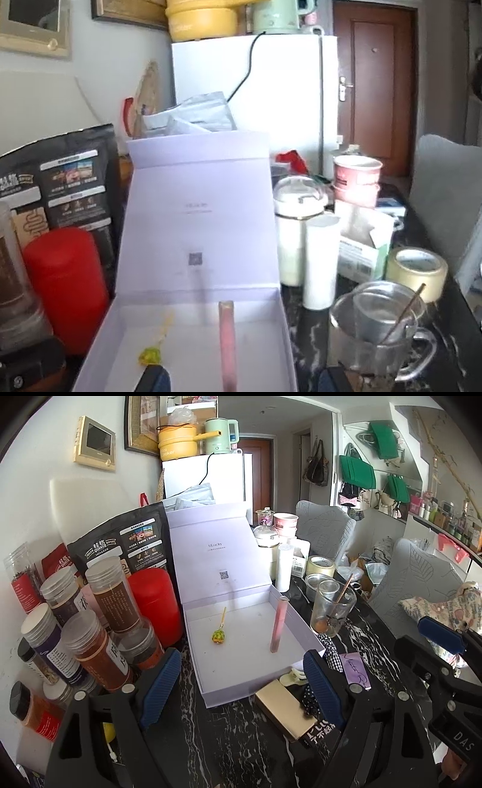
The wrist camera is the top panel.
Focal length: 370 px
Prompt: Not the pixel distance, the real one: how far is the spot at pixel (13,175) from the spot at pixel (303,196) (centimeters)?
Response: About 41.9 centimeters

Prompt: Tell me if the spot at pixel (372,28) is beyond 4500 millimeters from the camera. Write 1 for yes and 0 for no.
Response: 0

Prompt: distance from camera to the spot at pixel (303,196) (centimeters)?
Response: About 52.0 centimeters

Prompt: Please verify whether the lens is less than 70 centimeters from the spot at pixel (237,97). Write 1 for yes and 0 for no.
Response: 0

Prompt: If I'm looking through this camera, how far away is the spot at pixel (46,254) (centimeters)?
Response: About 38.9 centimeters

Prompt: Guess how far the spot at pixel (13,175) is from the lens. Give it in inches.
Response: About 17.9 inches

